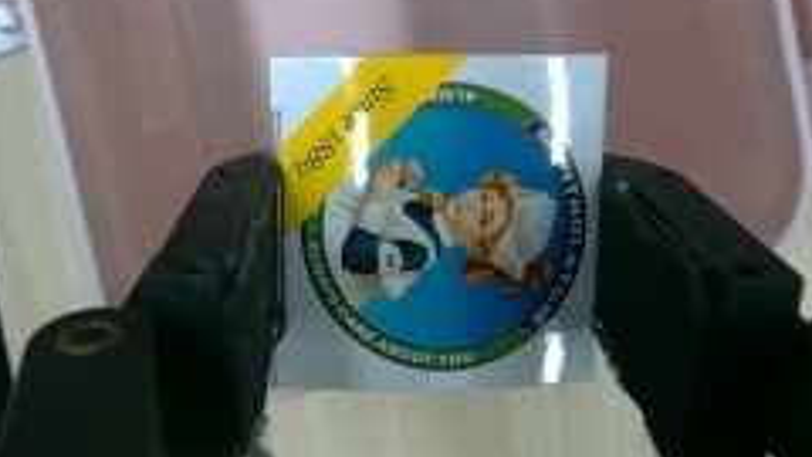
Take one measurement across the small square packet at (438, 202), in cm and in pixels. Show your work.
True size ≈ 4.6 cm
Edges: (438, 55), (438, 387)
Size in the image = 387 − 55 = 332 px
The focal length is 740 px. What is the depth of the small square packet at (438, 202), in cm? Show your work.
Depth = focal length × true size / size in the image = 740 × 4.6 / 332 = 10.3 cm
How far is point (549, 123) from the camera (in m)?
0.096
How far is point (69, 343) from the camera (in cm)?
6.7
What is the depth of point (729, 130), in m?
0.192
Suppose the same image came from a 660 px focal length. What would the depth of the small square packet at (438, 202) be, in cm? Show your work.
Depth = focal length × true size / size in the image = 660 × 4.6 / 332 = 9.1 cm
